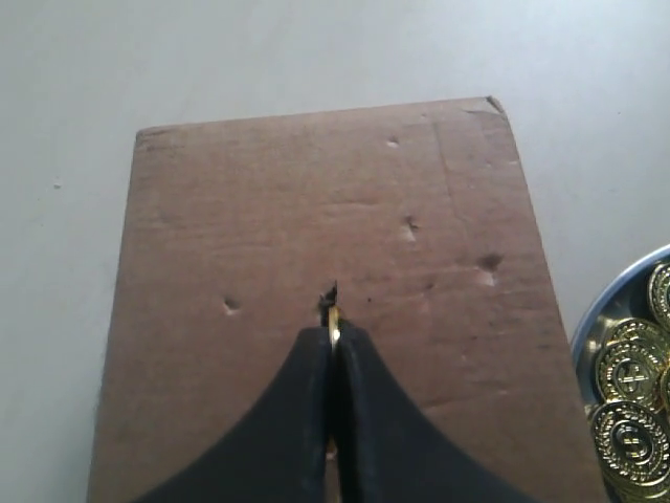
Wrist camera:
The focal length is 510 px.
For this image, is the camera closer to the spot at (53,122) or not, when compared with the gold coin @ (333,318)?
No
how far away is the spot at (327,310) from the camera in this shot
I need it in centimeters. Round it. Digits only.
15
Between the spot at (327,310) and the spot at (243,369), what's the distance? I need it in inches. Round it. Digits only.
1
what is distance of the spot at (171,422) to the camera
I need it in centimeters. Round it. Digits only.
14
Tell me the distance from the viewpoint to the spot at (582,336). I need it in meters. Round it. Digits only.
0.23
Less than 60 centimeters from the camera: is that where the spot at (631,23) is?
Yes
